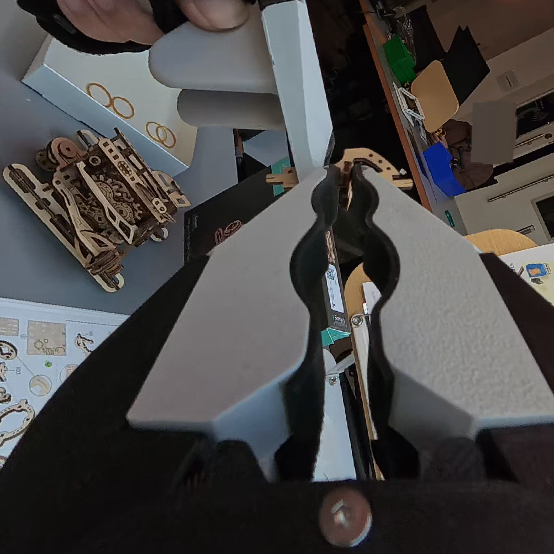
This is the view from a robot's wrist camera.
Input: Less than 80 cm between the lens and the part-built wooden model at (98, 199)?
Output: yes
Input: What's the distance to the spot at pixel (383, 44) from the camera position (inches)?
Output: ~88.9 in
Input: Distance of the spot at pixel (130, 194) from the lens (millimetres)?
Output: ~392 mm
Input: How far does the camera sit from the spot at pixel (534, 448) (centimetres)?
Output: ~6.0 cm
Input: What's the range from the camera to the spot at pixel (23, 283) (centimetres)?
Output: ~38.0 cm
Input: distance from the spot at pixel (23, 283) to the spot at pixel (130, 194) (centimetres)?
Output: ~9.9 cm
